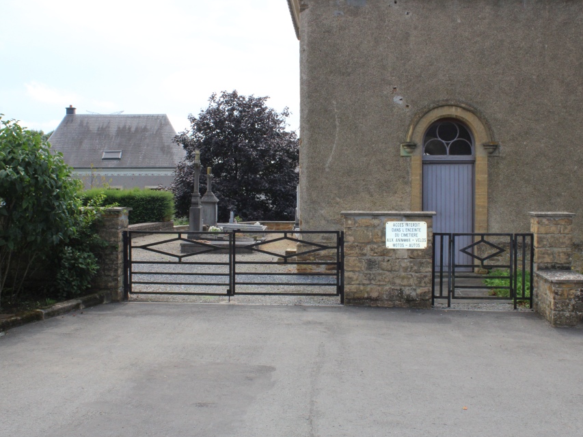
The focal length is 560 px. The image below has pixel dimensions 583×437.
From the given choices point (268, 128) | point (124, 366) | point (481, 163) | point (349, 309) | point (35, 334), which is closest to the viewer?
point (124, 366)

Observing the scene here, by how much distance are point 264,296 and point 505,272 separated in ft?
16.1

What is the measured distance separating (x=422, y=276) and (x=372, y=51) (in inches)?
212

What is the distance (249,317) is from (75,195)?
3065 mm

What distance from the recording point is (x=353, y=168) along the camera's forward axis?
11392 millimetres

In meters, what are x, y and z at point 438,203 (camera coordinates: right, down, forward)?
(3.04, -0.32, 11.57)

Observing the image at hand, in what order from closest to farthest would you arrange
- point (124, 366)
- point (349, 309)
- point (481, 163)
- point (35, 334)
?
1. point (124, 366)
2. point (35, 334)
3. point (349, 309)
4. point (481, 163)

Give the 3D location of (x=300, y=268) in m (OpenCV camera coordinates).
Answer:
(0.19, 1.03, 11.72)

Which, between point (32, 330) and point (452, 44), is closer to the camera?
point (32, 330)

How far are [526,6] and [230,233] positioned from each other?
7.80m

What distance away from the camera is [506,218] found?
11.2 meters

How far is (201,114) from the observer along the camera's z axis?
28.9 metres

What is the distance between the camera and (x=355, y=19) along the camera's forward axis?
11487mm

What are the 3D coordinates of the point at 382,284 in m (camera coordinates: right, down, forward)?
(1.33, 0.96, 8.19)

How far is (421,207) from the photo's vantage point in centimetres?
1137

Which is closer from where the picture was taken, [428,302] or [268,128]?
[428,302]

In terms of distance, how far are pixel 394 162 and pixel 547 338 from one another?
5416 millimetres

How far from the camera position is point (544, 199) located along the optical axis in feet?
36.7

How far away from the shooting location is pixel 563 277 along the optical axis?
287 inches

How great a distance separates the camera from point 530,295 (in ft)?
26.7

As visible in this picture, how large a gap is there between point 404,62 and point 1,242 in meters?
8.02

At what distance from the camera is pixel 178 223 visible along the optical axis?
91.6 ft

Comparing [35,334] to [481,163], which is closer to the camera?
[35,334]
